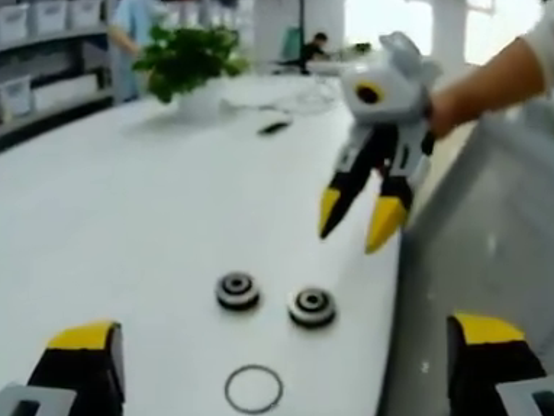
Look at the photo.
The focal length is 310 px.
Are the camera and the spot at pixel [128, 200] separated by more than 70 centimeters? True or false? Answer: false
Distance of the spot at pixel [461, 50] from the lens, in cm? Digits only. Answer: 380.9
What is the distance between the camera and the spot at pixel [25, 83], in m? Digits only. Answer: 1.587
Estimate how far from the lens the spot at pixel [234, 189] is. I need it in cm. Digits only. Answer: 50.2
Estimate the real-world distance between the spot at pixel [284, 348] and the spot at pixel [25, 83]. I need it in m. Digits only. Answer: 2.530
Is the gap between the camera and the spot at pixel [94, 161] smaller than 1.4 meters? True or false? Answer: true
